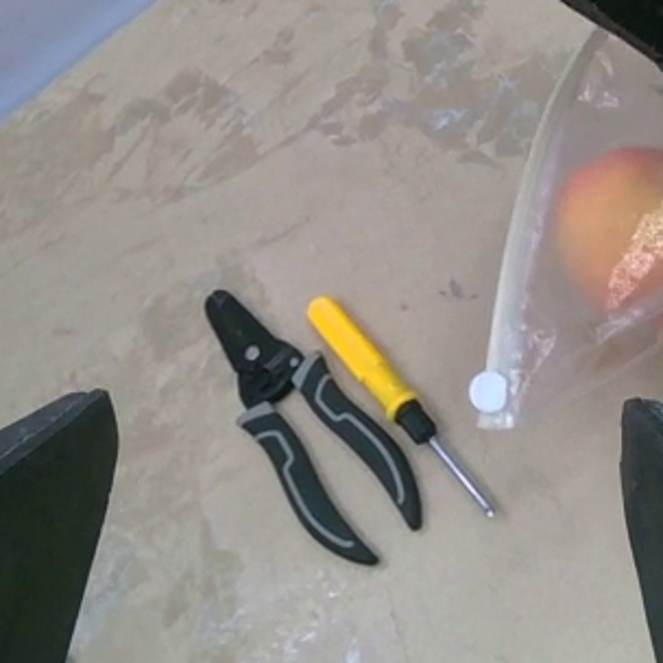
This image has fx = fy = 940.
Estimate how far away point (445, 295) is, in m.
0.484
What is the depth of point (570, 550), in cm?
40.9
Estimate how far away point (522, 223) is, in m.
0.374
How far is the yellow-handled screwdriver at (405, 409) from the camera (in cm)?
47.7
